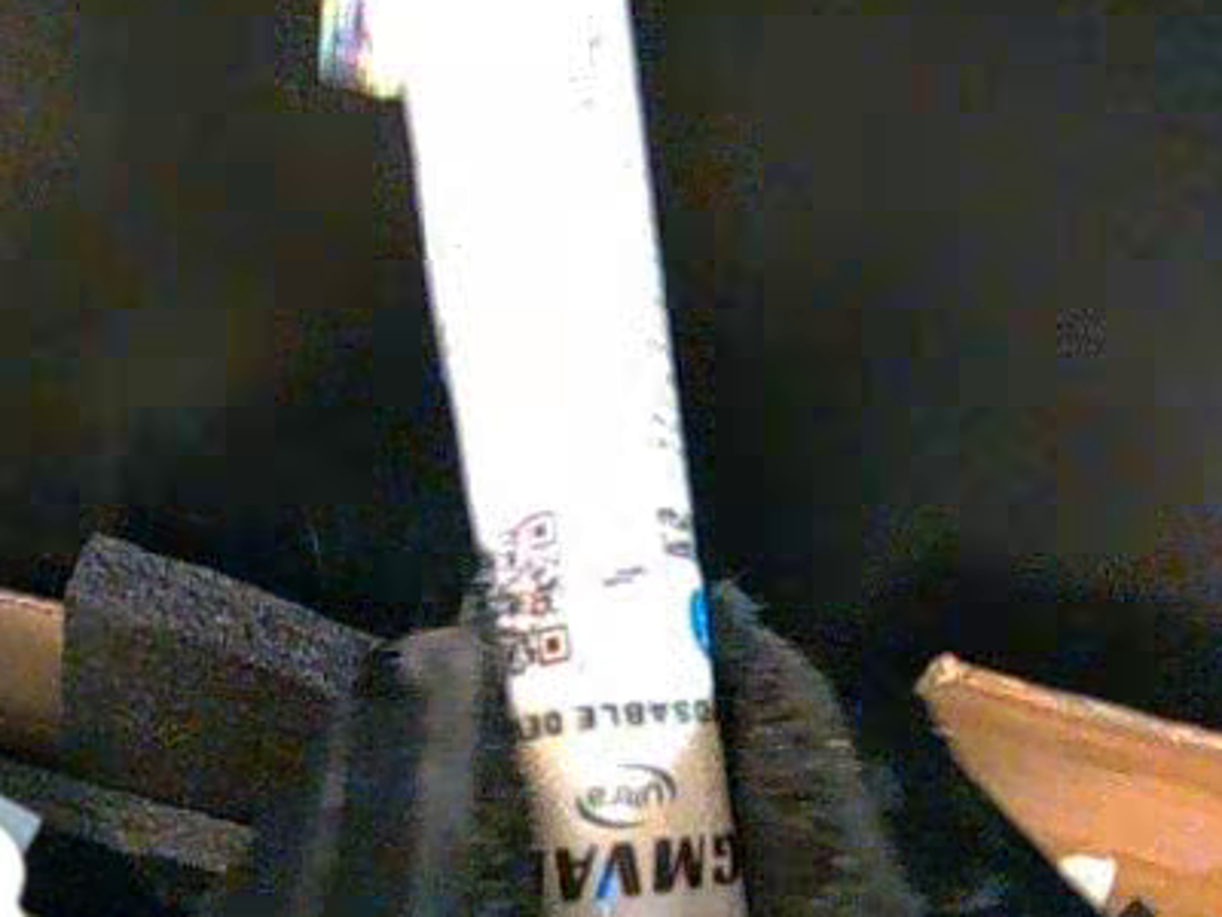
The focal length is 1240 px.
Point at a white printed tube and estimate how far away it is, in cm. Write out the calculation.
Position in the image: (502, 19)
Edges: (456, 423), (677, 395)
Apparent span = √((677 - 456)² + (423 - 395)²) = 223 px
Physical span ≈ 1.8 cm
Depth = focal length · physical span / apparent span = 1240 · 1.8 / 223 = 10.0 cm
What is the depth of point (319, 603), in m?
0.324
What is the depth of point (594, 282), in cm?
9.4
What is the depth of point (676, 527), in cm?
9.4
